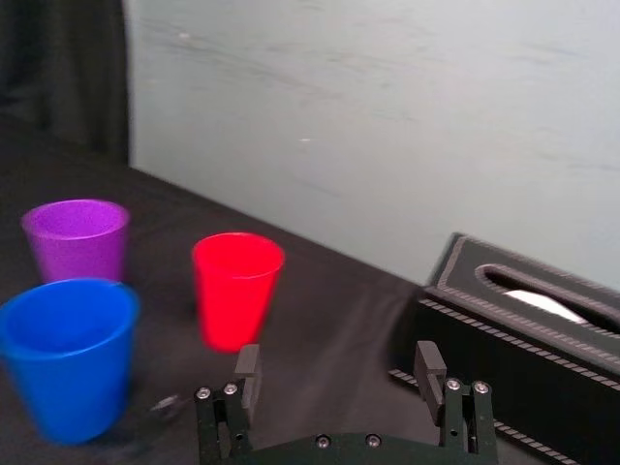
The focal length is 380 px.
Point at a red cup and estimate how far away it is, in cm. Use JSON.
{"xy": [234, 288], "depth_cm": 26.5}
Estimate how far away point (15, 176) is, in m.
0.498
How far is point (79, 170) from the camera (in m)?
0.554
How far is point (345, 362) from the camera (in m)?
0.326
